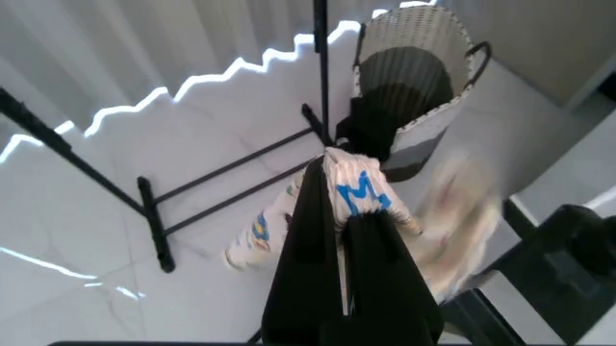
From the camera, how far is point 229,303?
Roughly 38.7 inches
How far into the scene is point 26,19, counting from the camera?
Roughly 37.1 inches
How long would a straight line from point 214,86 to point 592,135 be?
Roughly 52.7 inches
Between point 592,135 and point 39,260, which is further from where the shot was taken?
Point 39,260
If I'm looking through this camera, how far away is point 489,79?
Roughly 55.6 inches
What's the depth to point 214,86?
Roughly 56.5 inches
